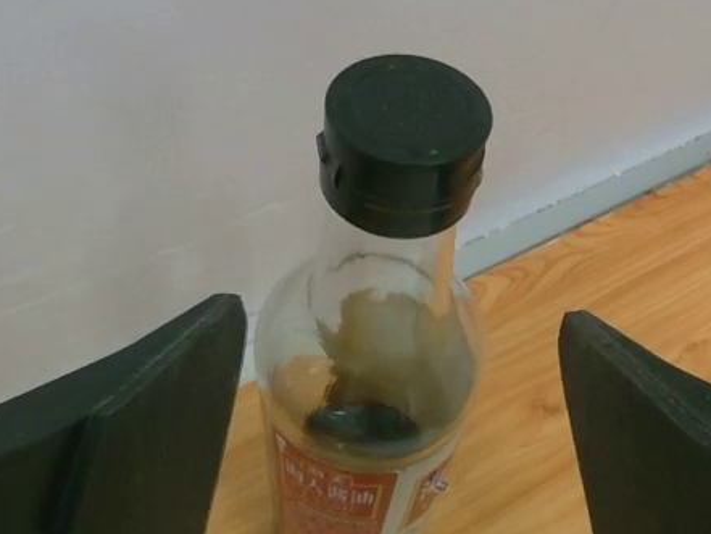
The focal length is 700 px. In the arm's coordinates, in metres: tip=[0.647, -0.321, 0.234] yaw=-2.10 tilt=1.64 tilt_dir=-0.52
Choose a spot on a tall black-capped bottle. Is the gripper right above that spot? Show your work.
Tall black-capped bottle: at (368, 346)
Where the gripper would land: (386, 433)
Gap right in the image ≈ -0.006 m
Gap up in the image ≈ 0.010 m
Image right, in the arm's axes = (cos(yaw), sin(yaw)) = (cos(-2.10), sin(-2.10)) = (-0.505, -0.863)
Image up, in the arm's axes = (-sin(yaw), cos(yaw)) = (0.863, -0.505)
Move = gap right * image right + gap up * image up = -0.006 * (-0.505, -0.863) + 0.010 * (0.863, -0.505) = (0.012, 0.000) m
Goal = tip + move = (0.647, -0.321) + (0.012, 0.000) = (0.659, -0.321) m
Length of the move = sqrt(0.012^2 + 0.000^2) = 0.012 m
Lined up (within 0.02 m)? 0.012 < 0.02, so yes
